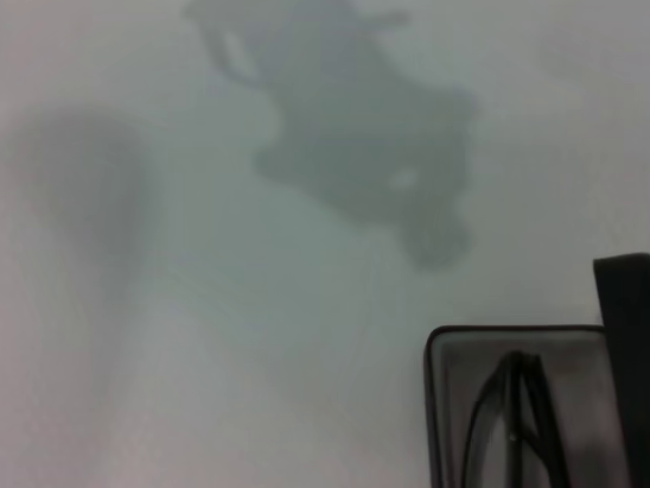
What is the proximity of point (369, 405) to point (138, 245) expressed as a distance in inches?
4.42

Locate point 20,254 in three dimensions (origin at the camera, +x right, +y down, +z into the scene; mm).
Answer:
(-121, 4, 289)

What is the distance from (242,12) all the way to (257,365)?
0.17 metres

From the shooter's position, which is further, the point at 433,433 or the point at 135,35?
the point at 135,35

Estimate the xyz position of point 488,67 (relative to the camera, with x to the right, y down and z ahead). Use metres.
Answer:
(0.075, -0.082, 0.331)

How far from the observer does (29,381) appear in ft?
0.88

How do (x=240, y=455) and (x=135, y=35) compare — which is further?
(x=135, y=35)

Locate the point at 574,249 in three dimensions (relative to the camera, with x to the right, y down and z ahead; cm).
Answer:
(10.2, 0.2, 29.4)

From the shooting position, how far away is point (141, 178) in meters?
0.30

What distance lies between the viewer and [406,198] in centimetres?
30.3

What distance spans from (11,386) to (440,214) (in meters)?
0.18

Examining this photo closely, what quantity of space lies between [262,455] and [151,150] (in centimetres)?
13.7

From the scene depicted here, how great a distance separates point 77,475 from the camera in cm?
25.6

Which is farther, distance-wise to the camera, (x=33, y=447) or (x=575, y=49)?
(x=575, y=49)

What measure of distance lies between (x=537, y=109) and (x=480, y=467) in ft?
0.53

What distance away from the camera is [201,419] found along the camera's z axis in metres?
0.27

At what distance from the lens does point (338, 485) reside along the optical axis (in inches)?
10.11

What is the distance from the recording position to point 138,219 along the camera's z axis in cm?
29.7

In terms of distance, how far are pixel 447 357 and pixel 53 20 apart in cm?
23.7

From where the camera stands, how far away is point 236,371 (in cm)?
27.2

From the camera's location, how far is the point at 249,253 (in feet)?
0.96
